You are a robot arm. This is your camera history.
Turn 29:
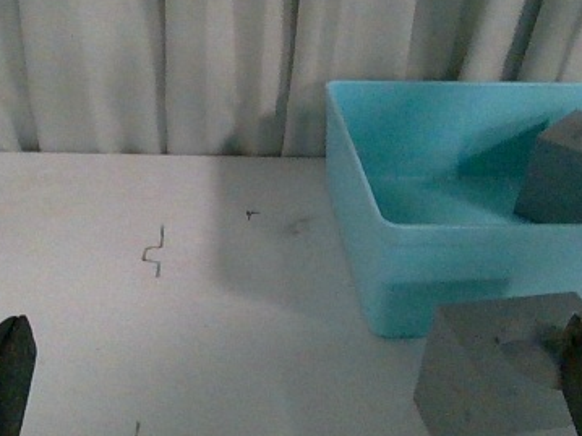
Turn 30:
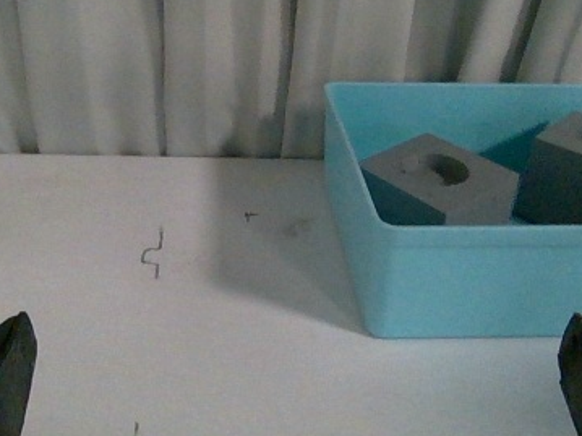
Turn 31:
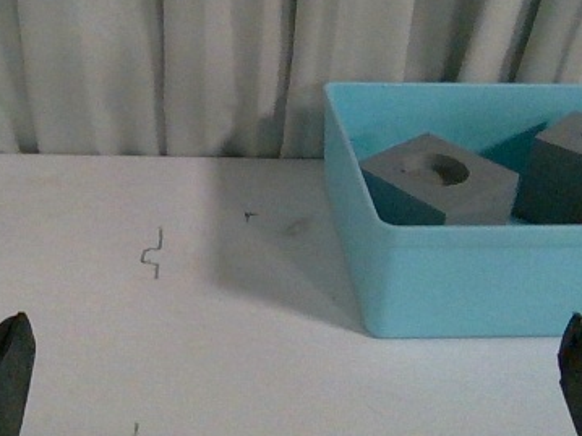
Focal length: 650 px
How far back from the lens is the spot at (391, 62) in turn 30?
The camera's distance to the spot at (391, 62) in turn 30 comes out to 62.0 cm.
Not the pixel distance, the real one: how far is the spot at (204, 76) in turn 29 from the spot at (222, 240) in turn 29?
The 3D distance between the spot at (204, 76) in turn 29 and the spot at (222, 240) in turn 29 comes to 16.2 cm.
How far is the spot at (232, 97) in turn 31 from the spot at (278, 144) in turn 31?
The distance of the spot at (232, 97) in turn 31 from the spot at (278, 144) in turn 31 is about 7.3 cm.
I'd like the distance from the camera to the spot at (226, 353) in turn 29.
The z-distance from the camera to the spot at (226, 353) in turn 29 is 44.9 cm.
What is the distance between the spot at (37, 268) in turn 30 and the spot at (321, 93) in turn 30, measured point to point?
The segment joining the spot at (37, 268) in turn 30 and the spot at (321, 93) in turn 30 has a length of 30.8 cm.
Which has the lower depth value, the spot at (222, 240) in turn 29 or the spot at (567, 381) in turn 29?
Between the spot at (567, 381) in turn 29 and the spot at (222, 240) in turn 29, the nearer to the camera turns out to be the spot at (567, 381) in turn 29.
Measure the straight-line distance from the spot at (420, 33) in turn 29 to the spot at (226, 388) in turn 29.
The spot at (420, 33) in turn 29 and the spot at (226, 388) in turn 29 sit about 38.3 cm from each other.
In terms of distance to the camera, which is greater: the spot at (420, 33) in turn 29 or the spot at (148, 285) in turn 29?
For the spot at (420, 33) in turn 29 versus the spot at (148, 285) in turn 29, the deeper object is the spot at (420, 33) in turn 29.
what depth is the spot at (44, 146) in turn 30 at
The z-distance from the camera to the spot at (44, 146) in turn 30 is 64.2 cm.
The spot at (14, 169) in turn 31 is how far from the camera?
The camera is separated from the spot at (14, 169) in turn 31 by 62.6 cm.
